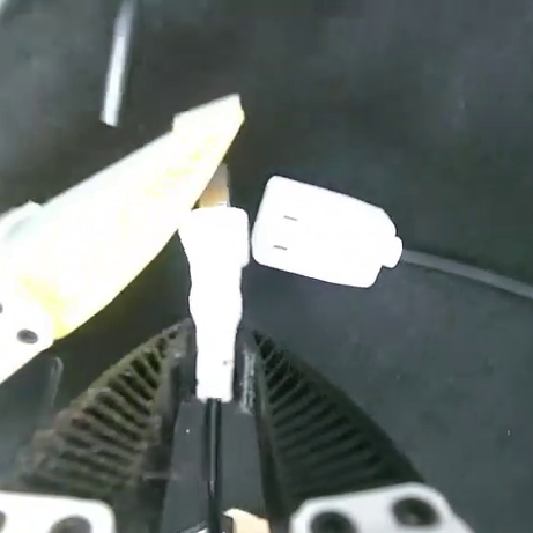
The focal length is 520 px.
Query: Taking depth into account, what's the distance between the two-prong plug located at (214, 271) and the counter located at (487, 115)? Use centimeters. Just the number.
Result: 12.5
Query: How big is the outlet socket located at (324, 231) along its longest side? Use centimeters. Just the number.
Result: 5.6
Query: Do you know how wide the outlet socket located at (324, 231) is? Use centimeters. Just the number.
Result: 3.3
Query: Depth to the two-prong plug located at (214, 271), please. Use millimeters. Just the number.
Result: 126
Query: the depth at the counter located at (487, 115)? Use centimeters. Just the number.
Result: 18.8
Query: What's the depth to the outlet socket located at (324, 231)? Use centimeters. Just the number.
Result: 19.0
